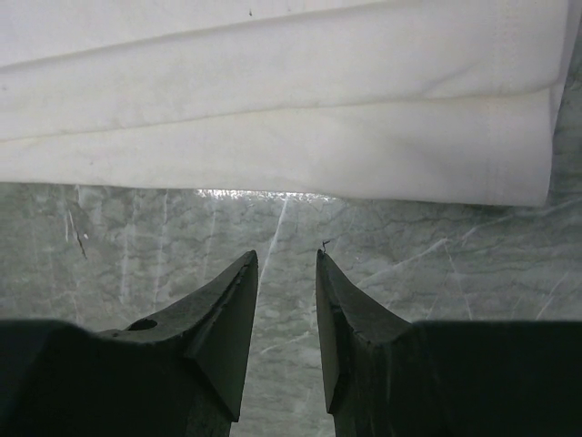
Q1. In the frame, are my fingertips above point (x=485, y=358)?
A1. Yes.

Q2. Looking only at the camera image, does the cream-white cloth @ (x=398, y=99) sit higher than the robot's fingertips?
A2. Yes.

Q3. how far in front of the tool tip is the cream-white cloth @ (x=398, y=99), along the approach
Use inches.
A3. 2.4 in more.

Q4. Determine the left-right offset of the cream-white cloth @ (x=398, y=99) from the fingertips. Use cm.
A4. 5.0 cm right.

